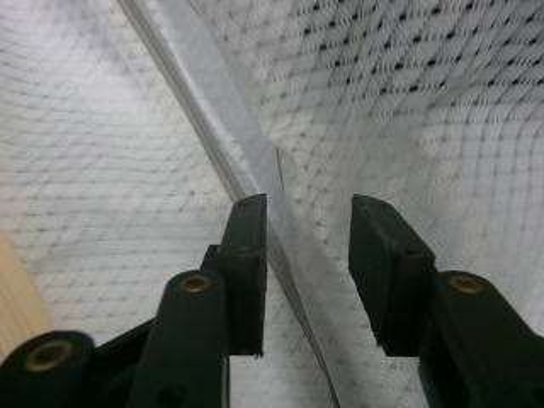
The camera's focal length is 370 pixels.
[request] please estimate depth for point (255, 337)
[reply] 78mm
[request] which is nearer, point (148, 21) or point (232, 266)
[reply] point (232, 266)
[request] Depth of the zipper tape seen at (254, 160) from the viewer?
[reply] 144mm
